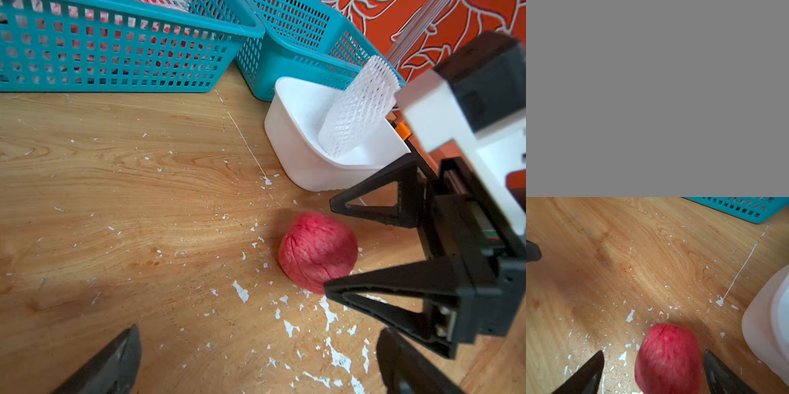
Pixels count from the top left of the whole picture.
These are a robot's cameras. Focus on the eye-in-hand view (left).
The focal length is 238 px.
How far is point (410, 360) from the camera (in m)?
0.075
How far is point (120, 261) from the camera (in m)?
0.186
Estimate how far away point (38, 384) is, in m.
0.135
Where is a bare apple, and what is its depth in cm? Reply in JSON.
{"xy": [317, 251], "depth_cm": 21.7}
